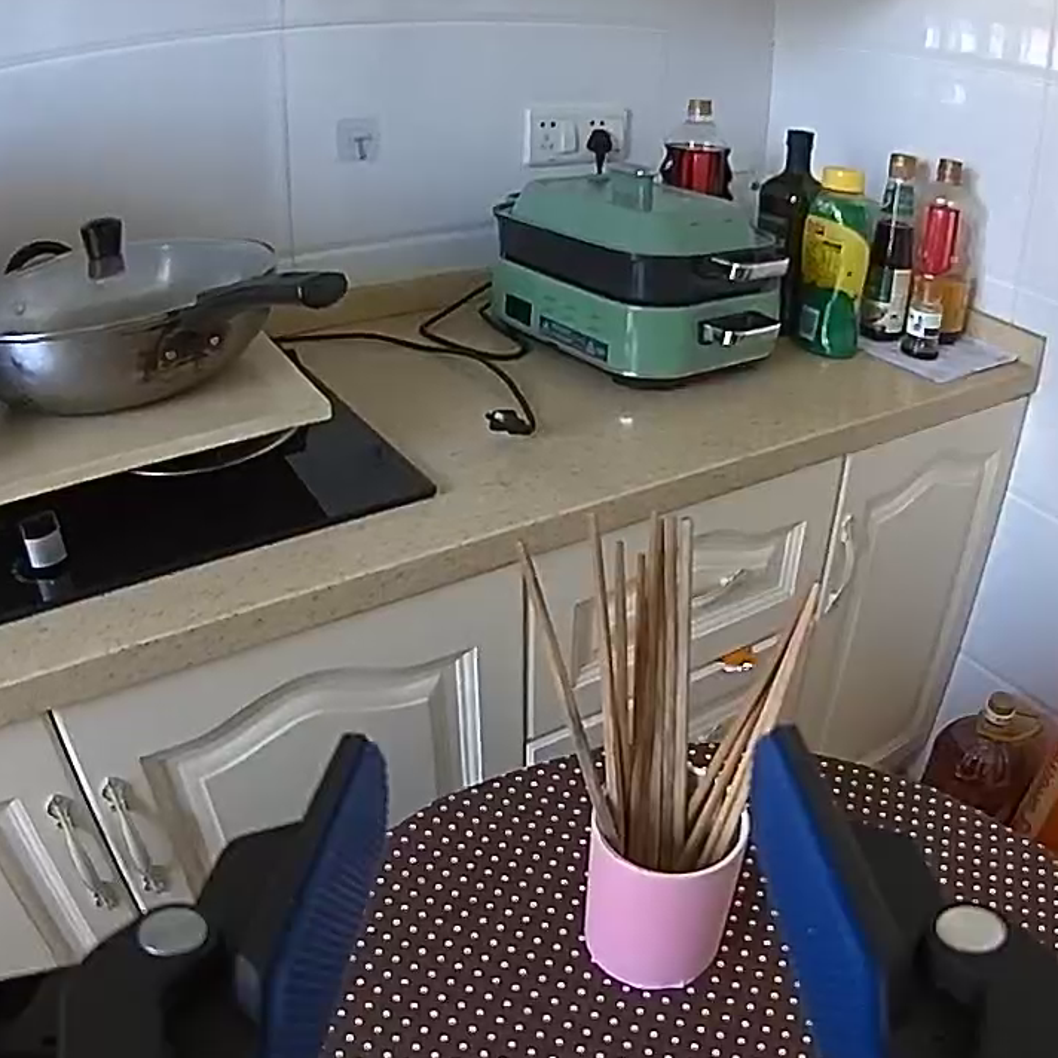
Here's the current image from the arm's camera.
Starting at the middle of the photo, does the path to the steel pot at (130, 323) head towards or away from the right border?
away from

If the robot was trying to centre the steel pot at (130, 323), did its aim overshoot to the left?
no

